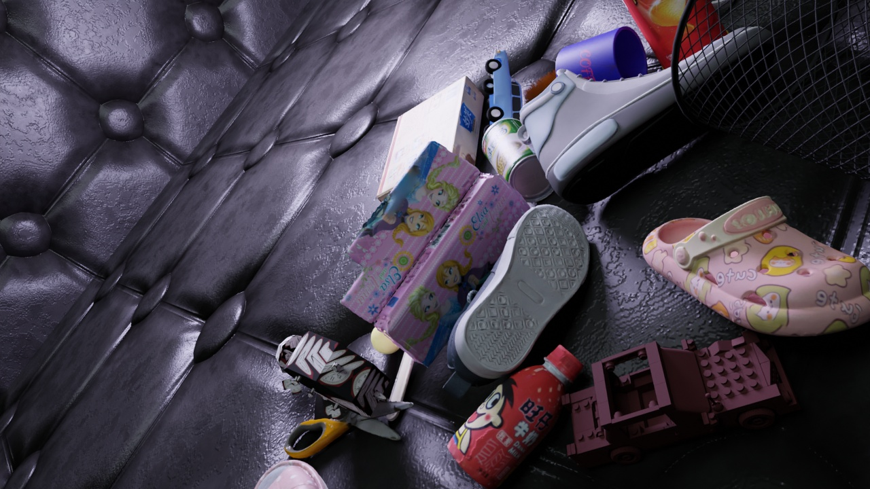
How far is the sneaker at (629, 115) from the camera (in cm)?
67.5
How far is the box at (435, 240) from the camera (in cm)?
70.8
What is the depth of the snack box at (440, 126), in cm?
100.0
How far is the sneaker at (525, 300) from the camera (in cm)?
64.0
